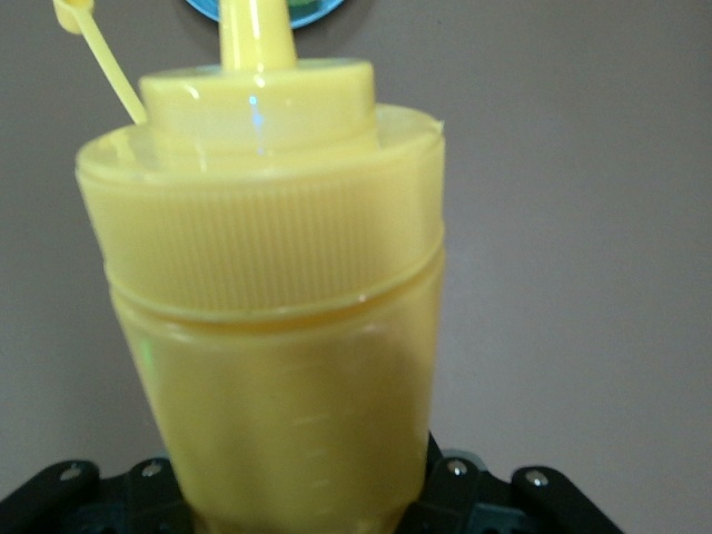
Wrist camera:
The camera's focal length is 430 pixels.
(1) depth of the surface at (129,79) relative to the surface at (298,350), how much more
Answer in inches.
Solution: 12.5 inches
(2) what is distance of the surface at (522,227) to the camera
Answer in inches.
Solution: 14.8 inches
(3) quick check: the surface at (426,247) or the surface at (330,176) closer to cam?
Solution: the surface at (330,176)
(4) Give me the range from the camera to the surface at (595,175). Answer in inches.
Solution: 14.7 inches
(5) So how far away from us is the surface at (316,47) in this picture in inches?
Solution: 15.2 inches
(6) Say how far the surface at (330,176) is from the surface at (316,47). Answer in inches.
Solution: 14.3 inches
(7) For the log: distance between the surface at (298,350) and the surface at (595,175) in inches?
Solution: 15.1 inches
